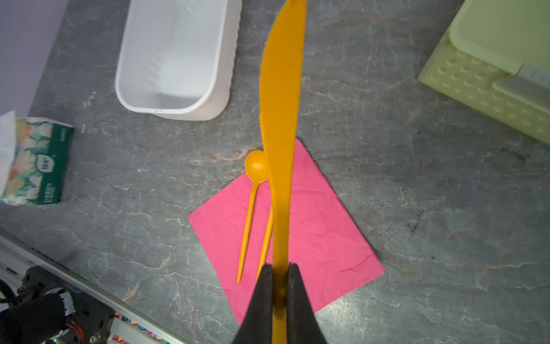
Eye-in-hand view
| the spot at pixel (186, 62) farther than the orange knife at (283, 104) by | 269 millimetres |
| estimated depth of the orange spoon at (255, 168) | 273 millimetres |
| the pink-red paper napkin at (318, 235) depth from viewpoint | 258 millimetres |
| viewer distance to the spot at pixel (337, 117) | 275 millimetres |
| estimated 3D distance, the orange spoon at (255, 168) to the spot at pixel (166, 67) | 246 millimetres |
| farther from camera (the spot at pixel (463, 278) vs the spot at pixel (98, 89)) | The spot at pixel (98, 89) |
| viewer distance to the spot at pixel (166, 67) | 343 millimetres |
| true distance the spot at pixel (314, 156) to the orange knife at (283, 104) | 214 millimetres |
